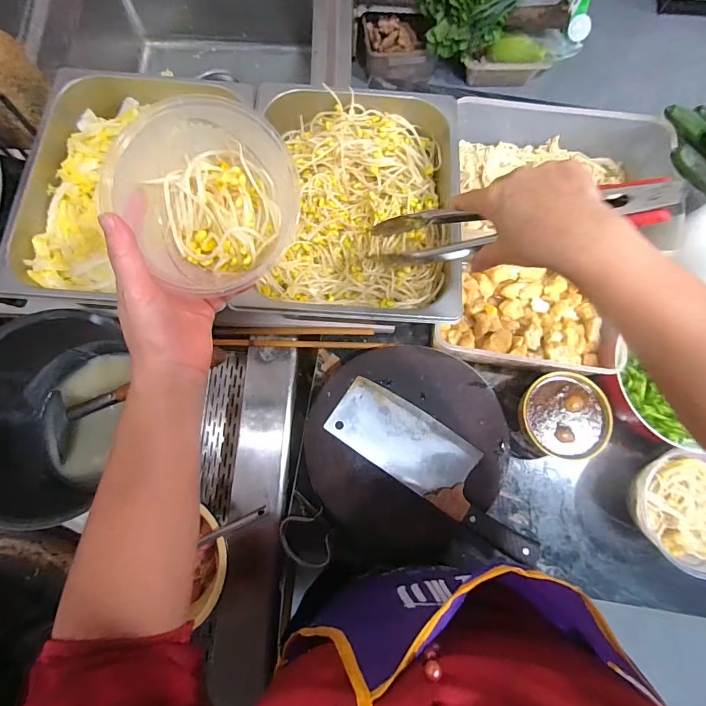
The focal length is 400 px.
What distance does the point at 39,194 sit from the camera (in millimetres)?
495

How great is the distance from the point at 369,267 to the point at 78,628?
429 millimetres

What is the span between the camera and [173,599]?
304 mm

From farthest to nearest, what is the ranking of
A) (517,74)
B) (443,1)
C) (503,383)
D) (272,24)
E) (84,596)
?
1. (517,74)
2. (443,1)
3. (272,24)
4. (503,383)
5. (84,596)

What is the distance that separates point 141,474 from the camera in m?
0.290

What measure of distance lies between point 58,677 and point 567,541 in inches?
21.09

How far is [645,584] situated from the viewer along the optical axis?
1.649 ft

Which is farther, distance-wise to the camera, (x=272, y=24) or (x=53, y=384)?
(x=272, y=24)

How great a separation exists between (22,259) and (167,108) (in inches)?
11.99

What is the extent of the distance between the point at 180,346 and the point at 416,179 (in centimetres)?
39.7

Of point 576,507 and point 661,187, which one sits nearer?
point 661,187

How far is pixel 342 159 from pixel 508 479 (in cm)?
48.6

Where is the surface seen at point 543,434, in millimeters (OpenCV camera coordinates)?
(238, 102, 504)

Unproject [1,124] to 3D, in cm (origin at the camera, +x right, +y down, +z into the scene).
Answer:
(-47.8, -31.0, 54.8)

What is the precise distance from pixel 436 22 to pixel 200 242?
1624mm

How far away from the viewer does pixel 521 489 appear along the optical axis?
535 mm

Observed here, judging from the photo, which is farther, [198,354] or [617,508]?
[617,508]

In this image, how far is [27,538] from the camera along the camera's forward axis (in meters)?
0.544

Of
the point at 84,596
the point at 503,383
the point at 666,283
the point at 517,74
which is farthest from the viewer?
the point at 517,74

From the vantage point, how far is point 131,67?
0.871 m

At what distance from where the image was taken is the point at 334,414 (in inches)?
20.22

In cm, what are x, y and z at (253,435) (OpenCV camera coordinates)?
(-13.0, 10.7, 52.6)

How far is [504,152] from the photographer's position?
0.629 metres
